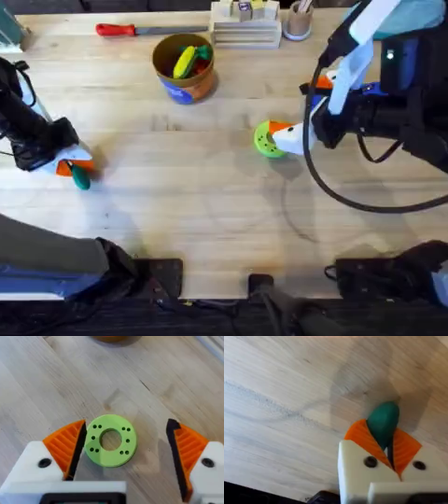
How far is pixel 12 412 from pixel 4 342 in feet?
0.504

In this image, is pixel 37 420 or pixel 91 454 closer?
pixel 91 454

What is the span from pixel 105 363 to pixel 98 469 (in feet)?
0.673

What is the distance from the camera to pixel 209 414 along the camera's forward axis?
31.3 cm

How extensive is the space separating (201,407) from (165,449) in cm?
10.9

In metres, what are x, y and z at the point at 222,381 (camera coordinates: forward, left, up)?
(0.330, -0.223, 0.077)

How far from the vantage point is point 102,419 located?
29.4 cm

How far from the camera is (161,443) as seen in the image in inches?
11.81

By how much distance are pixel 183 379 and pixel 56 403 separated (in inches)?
9.89

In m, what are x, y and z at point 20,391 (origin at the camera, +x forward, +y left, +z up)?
(0.328, 0.169, 0.053)

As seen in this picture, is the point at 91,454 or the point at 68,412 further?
the point at 68,412

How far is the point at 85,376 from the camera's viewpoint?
33.6 cm

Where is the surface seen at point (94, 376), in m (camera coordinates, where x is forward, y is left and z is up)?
(0.335, 0.033, 0.085)

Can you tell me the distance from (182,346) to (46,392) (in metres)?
0.291

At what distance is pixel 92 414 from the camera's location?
316mm

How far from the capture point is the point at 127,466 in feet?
0.955

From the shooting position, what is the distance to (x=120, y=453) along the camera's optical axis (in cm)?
27.8

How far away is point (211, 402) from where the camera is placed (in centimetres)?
31.9

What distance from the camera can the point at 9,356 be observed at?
348 millimetres

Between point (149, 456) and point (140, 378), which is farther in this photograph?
point (140, 378)

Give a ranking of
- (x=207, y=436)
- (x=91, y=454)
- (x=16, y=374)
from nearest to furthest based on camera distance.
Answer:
(x=91, y=454) < (x=207, y=436) < (x=16, y=374)

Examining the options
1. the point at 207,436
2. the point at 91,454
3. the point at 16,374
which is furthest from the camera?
the point at 16,374

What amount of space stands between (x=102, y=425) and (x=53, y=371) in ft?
0.498
